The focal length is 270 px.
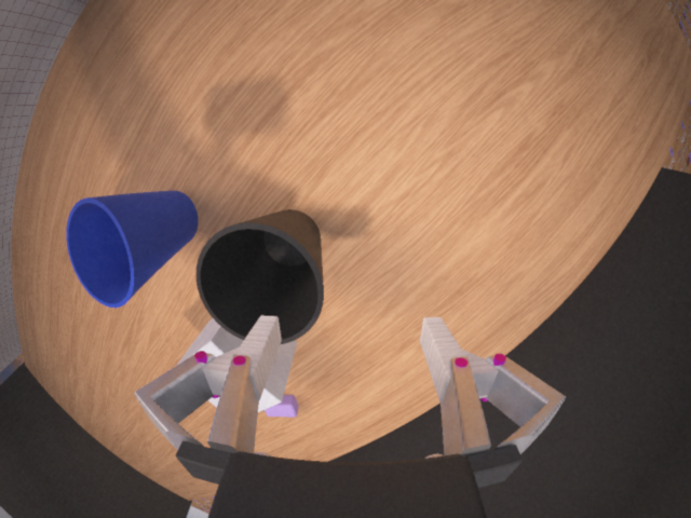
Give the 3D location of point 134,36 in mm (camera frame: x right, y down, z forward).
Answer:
(-212, -224, 148)

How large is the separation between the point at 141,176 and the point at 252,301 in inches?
6.79

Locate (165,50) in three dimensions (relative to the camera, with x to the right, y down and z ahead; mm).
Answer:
(-165, -192, 160)

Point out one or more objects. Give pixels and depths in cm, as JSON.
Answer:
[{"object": "plug", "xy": [284, 407], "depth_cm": 27.3}, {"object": "cup", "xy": [263, 274], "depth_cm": 20.3}]

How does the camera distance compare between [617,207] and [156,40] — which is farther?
[617,207]

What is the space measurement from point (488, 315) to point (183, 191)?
31.5 centimetres

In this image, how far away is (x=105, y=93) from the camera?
168mm

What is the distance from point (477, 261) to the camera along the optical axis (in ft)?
0.747

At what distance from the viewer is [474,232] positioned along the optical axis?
218 millimetres

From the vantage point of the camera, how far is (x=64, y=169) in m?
0.194

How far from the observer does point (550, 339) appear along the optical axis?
46.8cm

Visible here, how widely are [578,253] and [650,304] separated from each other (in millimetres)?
356

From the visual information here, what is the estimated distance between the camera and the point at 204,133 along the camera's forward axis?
19.1 centimetres

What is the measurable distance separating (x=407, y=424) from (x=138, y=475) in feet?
2.784

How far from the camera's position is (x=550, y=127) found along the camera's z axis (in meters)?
0.181

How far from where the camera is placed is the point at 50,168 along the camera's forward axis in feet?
0.627

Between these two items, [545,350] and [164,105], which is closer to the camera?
[164,105]

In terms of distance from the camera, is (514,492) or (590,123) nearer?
(590,123)
